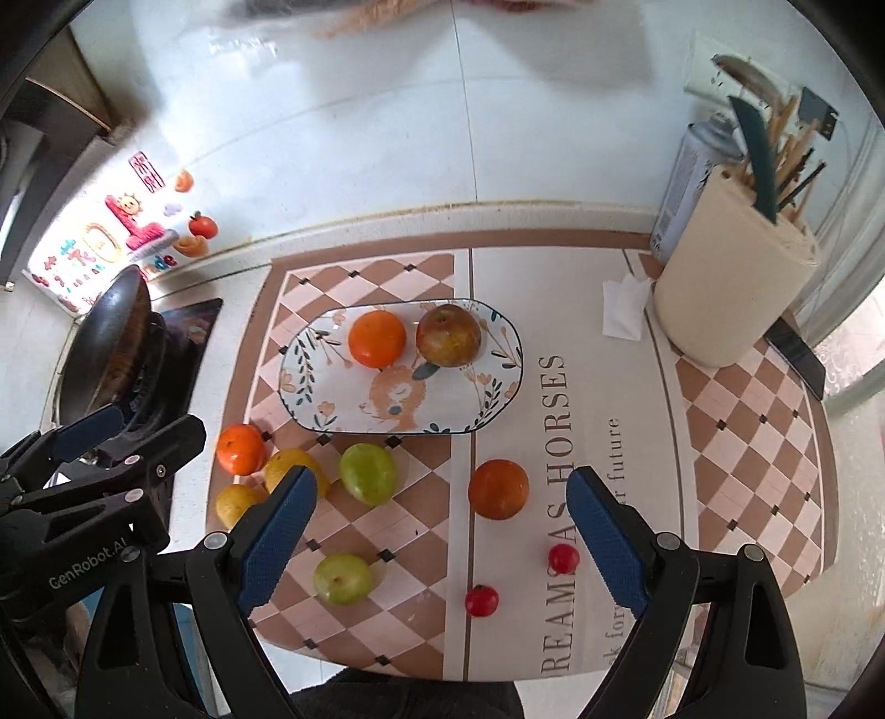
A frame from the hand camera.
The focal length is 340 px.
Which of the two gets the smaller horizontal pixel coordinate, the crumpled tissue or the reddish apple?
the reddish apple
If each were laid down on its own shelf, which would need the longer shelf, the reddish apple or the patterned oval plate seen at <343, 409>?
the patterned oval plate
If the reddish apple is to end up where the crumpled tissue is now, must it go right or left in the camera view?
right
